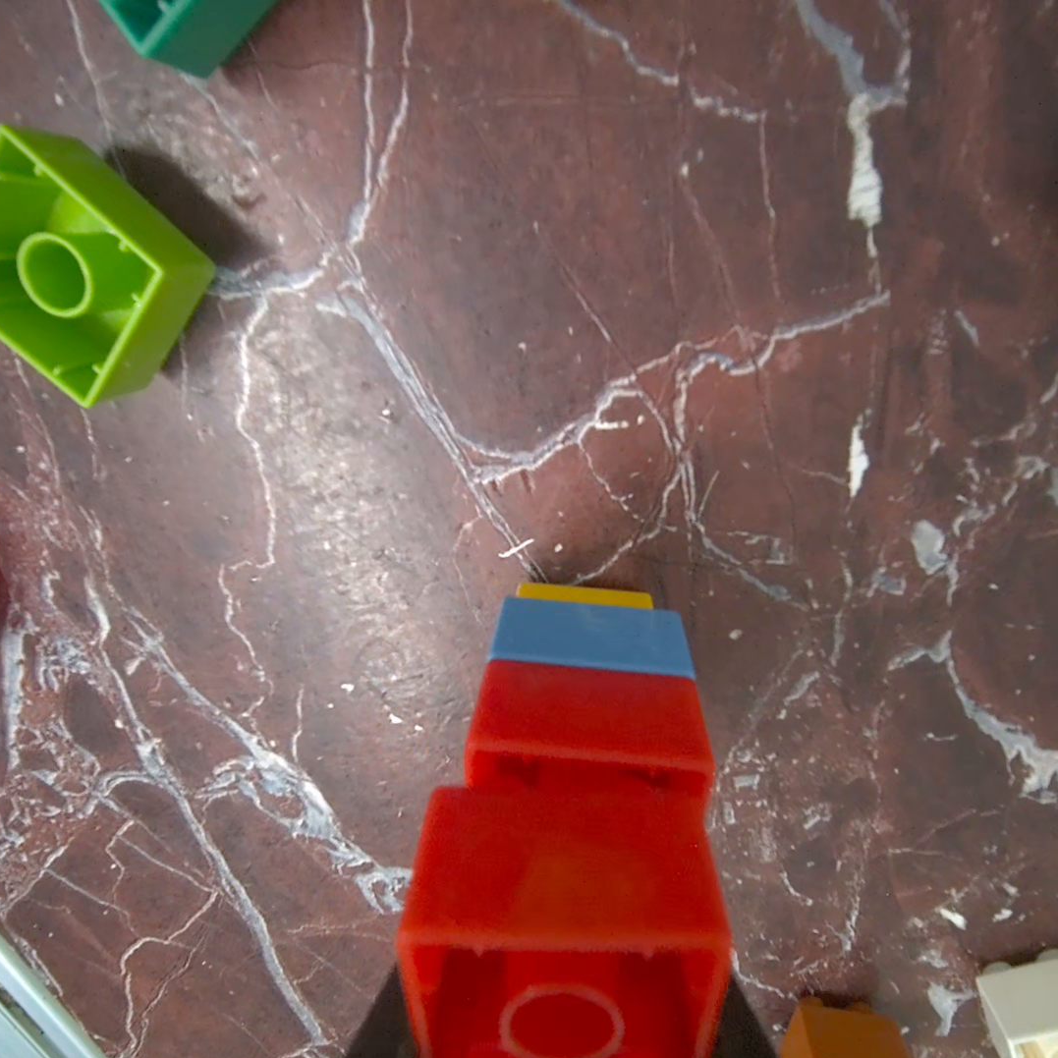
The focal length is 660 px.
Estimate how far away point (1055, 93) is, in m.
0.12
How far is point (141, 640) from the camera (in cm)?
17.7
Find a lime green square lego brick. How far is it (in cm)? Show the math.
Position in the image: (70, 267)
Edges: (3, 341), (128, 186)
Span in pixels = √((128 − 3)² + (341 − 186)²) = 199 px
Actual span ≈ 3.6 cm
Depth = focal length × actual span ÷ span in pixels = 660 × 3.6 ÷ 199 = 11.9 cm
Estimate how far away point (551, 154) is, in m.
0.13
